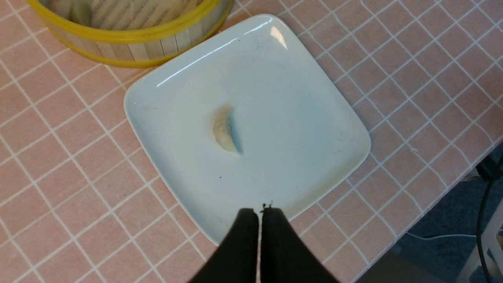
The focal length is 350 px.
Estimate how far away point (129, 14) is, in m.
0.435
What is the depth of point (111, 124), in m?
0.425
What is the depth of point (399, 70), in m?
0.489
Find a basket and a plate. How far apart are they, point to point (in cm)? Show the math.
Basket: at (136, 48), depth ≈ 40.3 cm
Plate: at (250, 70), depth ≈ 45.9 cm
Difference across the image ≈ 12.9 cm
Depth difference = 45.9 − 40.3 = 5.6 cm
Distance = √(difference across the image² + depth difference²) = √(12.9² + 5.6²) = 14.1 cm
